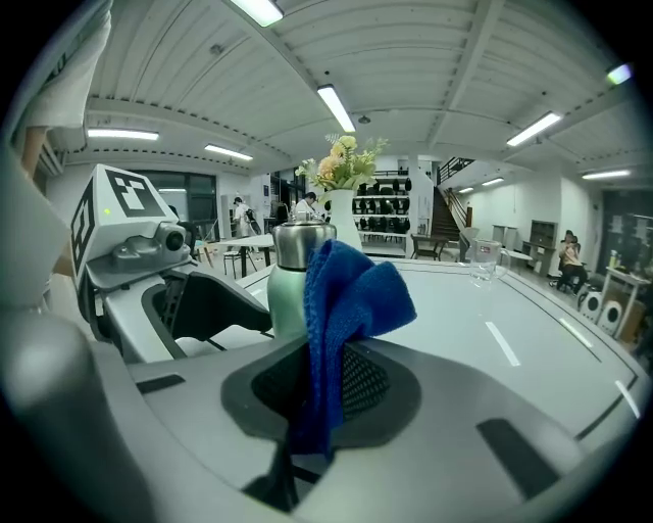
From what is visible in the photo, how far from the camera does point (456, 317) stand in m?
0.192

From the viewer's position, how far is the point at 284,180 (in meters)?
4.348

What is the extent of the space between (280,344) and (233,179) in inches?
208.91

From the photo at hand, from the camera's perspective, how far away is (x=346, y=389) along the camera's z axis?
8.0 cm

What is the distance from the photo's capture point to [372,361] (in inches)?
2.54

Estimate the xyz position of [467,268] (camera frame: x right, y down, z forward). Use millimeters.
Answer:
(446, 31, 388)

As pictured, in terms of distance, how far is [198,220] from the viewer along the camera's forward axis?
138.70 inches

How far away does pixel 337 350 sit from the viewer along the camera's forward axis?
8.2 cm

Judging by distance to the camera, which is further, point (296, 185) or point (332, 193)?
point (296, 185)

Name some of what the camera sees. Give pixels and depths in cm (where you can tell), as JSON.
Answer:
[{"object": "cloth", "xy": [338, 317], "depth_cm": 9.0}, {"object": "bottle", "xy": [292, 271]}]

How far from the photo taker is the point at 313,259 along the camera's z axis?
3.94 inches

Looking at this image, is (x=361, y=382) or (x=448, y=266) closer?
(x=361, y=382)

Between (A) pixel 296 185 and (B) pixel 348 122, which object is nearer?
(B) pixel 348 122

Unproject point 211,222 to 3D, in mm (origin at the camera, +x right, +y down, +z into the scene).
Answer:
(-3351, -1050, 3756)

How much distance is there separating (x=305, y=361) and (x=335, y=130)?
3699mm

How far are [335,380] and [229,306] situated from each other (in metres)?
0.123

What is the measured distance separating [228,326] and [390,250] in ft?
12.139

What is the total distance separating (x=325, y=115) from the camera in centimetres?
214.3
